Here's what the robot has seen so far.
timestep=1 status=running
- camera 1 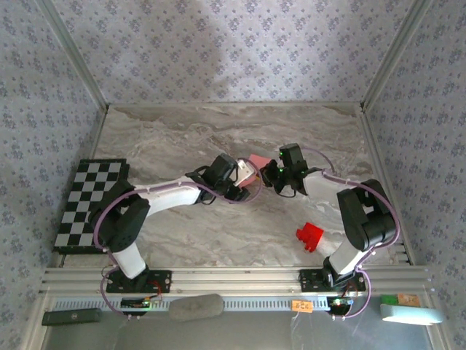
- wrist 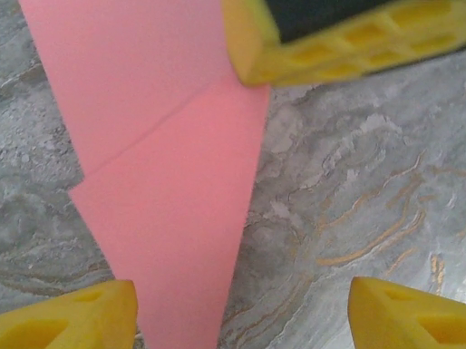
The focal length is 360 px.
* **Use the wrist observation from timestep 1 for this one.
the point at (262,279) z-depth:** 154 mm
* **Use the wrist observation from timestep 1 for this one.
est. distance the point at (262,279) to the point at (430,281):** 71 mm
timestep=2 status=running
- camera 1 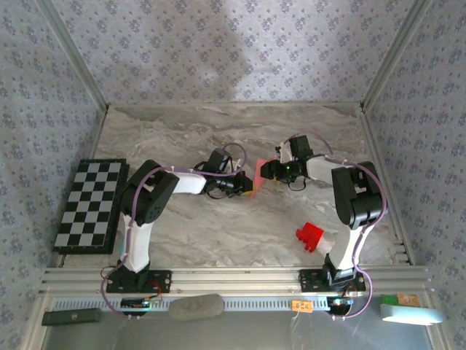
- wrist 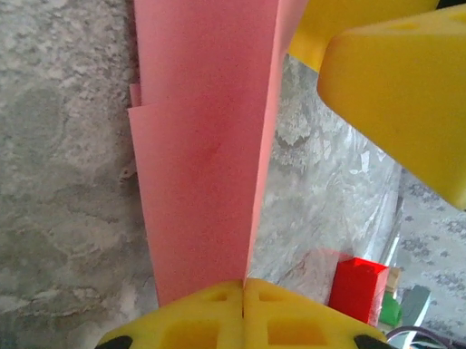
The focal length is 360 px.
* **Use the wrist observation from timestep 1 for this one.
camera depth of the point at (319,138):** 166 mm
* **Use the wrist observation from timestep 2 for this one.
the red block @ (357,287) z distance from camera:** 278 mm
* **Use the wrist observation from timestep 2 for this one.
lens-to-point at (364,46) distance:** 70 mm
